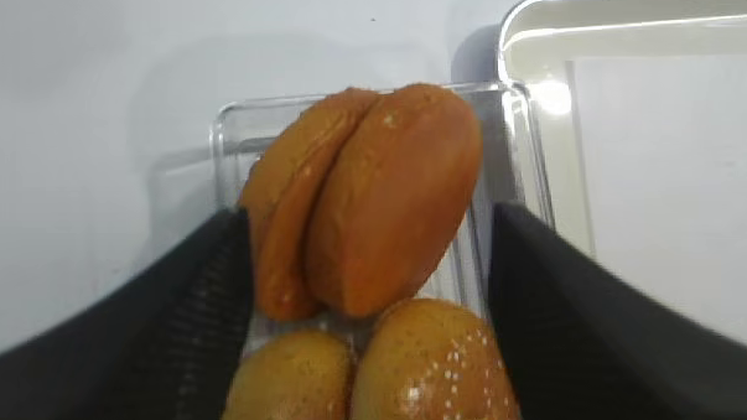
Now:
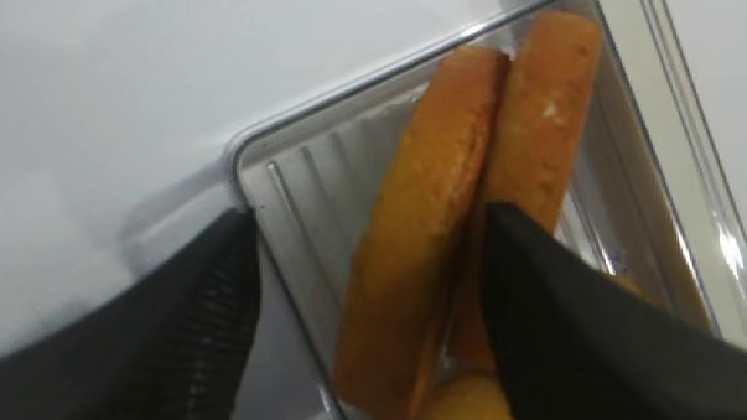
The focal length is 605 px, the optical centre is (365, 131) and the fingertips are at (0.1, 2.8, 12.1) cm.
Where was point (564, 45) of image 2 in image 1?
[417, 93]
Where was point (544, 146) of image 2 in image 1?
[376, 136]
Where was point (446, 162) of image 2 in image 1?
[318, 126]
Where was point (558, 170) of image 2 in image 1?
[378, 150]
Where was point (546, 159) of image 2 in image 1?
[374, 143]
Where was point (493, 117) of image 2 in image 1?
[360, 119]
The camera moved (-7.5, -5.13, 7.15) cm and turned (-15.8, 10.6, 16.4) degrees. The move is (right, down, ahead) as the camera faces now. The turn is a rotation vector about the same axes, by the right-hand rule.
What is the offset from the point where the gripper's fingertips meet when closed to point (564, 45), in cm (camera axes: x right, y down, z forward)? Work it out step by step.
In image 1: (417, 93)
Lens distortion: small
With the camera's turn undone = (417, 93) rotated by (15.8, -10.6, -16.4) degrees = (267, -78)
Disparity in x = 267 - 564 = -297 px
Pixels from centre = 267 - 365 = -98 px
Depth = (focal length * move right - pixels from centre * move ahead) / disparity = (605 * (-7.5) - (-98) * 7.15) / (-297) = (-4537.5 - (-700.7)) / (-297) = -3836.8 / (-297) = 12.9 cm
Right of the camera = (x - centre x) * depth / focal length = (564 - 365) * 12.9 / 605 = 4.2 cm
Down from the camera = (y - centre y) * depth / focal length = (45 - 131) * 12.9 / 605 = -1.8 cm
Offset = (right, down, depth) - fingertips = (4.2, -1.8, 12.9) - (0.1, 2.8, 12.1) = (4.1, -4.6, 0.8) cm
Would the fingertips close on that exact spot? no
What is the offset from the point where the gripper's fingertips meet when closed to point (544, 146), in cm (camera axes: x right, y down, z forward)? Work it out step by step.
In image 1: (376, 136)
Lens distortion: small
With the camera's turn undone = (376, 136) rotated by (15.8, -10.6, -16.4) degrees = (239, -21)
Disparity in x = 239 - 544 = -305 px
Pixels from centre = 239 - 365 = -126 px
Depth = (focal length * move right - pixels from centre * move ahead) / disparity = (605 * (-7.5) - (-126) * 7.15) / (-305) = (-4537.5 - (-900.9)) / (-305) = -3636.6 / (-305) = 11.9 cm
Right of the camera = (x - centre x) * depth / focal length = (544 - 365) * 11.9 / 605 = 3.5 cm
Down from the camera = (y - centre y) * depth / focal length = (146 - 131) * 11.9 / 605 = 0.3 cm
Offset = (right, down, depth) - fingertips = (3.5, 0.3, 11.9) - (0.1, 2.8, 12.1) = (3.4, -2.5, -0.2) cm
Would the fingertips close on that exact spot? no
